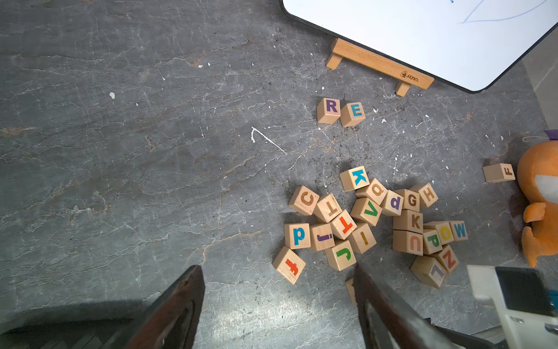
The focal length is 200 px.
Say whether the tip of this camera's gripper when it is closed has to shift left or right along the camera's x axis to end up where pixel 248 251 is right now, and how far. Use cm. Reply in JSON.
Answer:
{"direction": "left", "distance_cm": 4.1}

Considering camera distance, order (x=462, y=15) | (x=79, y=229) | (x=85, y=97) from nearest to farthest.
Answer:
(x=79, y=229) → (x=85, y=97) → (x=462, y=15)

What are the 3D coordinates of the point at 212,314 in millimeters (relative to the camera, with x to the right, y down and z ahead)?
(-84, 174, 246)

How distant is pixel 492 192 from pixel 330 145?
0.367m

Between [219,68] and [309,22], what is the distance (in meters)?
0.163

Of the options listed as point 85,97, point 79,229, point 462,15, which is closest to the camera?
point 79,229

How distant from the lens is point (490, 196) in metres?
0.398

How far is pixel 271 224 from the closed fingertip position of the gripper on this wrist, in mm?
194

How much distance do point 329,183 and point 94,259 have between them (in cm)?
32.7

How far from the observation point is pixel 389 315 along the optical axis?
0.204 ft

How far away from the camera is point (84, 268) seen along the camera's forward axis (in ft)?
0.750

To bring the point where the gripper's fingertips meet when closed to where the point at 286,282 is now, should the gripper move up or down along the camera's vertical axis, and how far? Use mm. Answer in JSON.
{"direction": "down", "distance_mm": 100}

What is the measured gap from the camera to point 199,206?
0.890 ft

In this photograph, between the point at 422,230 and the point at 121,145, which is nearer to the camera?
the point at 121,145

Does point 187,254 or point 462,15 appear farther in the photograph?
point 462,15

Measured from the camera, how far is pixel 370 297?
0.073 m

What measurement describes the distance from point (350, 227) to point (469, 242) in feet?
0.872

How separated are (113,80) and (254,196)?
0.258m

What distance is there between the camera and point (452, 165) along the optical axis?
0.394m

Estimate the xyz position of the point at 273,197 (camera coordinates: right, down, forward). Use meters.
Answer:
(-0.008, 0.043, 0.296)

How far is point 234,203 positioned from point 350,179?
7.06 inches

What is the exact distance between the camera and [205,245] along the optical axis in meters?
0.262

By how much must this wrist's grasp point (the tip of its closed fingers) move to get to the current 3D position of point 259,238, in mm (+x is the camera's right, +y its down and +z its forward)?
(-27, 44, 184)

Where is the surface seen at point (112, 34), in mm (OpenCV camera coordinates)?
(-252, -190, 297)

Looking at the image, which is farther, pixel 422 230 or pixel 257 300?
pixel 422 230

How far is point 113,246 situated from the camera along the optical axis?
0.240m

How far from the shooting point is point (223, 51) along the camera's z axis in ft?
1.091
